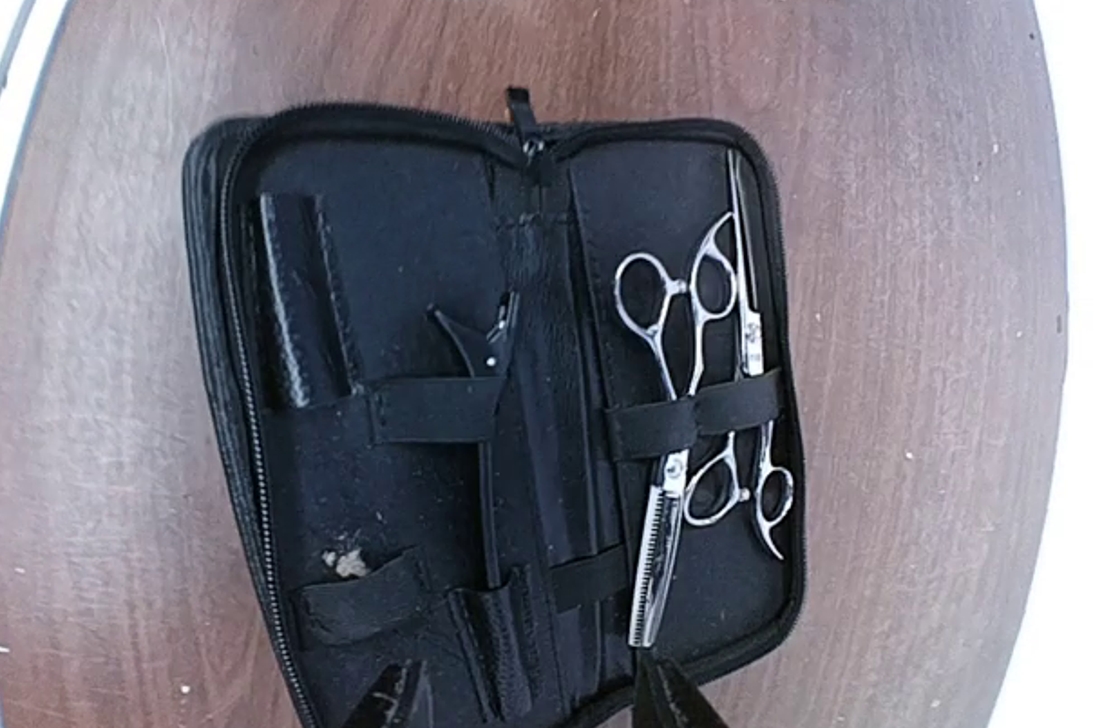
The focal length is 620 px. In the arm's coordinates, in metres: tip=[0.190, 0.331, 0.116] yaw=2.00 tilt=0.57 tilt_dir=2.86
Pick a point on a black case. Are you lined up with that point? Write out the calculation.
Black case: pixel (342, 220)
Where the gripper would land: (420, 556)
Error right in the picture ~ -0.020 m
Error up in the picture ~ 0.094 m
Picture right, in the arm's axes = (cos(yaw), sin(yaw)) = (cos(2.00), sin(2.00)) = (-0.416, 0.909)
Picture up, in the arm's axes = (-sin(yaw), cos(yaw)) = (-0.909, -0.416)
Move = error right * picture right + error up * picture up = -0.020 * (-0.416, 0.909) + 0.094 * (-0.909, -0.416) = (-0.077, -0.057) m
New position = tip + move = (0.190, 0.331) + (-0.077, -0.057) = (0.113, 0.274) m
Length of the move = sqrt((-0.077)**2 + (-0.057)**2) = 0.096 m
Lined up (within 0.02 m)? 0.096 >= 0.02, so no
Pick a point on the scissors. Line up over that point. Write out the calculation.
Scissors: pixel (769, 500)
Where the gripper would land: (420, 556)
Error right in the picture ~ 0.144 m
Error up in the picture ~ -0.003 m
Picture right, in the arm's axes = (cos(yaw), sin(yaw)) = (cos(2.00), sin(2.00)) = (-0.416, 0.909)
Picture up, in the arm's axes = (-sin(yaw), cos(yaw)) = (-0.909, -0.416)
Move = error right * picture right + error up * picture up = 0.144 * (-0.416, 0.909) + (-0.003) * (-0.909, -0.416) = (-0.057, 0.132) m
New position = tip + move = (0.190, 0.331) + (-0.057, 0.132) = (0.133, 0.463) m
Length of the move = sqrt((-0.057)**2 + 0.132**2) = 0.144 m
Lined up already (within 0.02 m)? 0.144 >= 0.02, so no
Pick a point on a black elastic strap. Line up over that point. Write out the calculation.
Black elastic strap: pixel (411, 410)
Where the gripper would land: (420, 556)
Error right in the picture ~ -0.001 m
Error up in the picture ~ 0.042 m
Picture right, in the arm's axes = (cos(yaw), sin(yaw)) = (cos(2.00), sin(2.00)) = (-0.416, 0.909)
Picture up, in the arm's axes = (-sin(yaw), cos(yaw)) = (-0.909, -0.416)
Move = error right * picture right + error up * picture up = -0.001 * (-0.416, 0.909) + 0.042 * (-0.909, -0.416) = (-0.038, -0.018) m
New position = tip + move = (0.190, 0.331) + (-0.038, -0.018) = (0.152, 0.313) m
Length of the move = sqrt((-0.038)**2 + (-0.018)**2) = 0.042 m
Lined up already (within 0.02 m)? 0.042 >= 0.02, so no
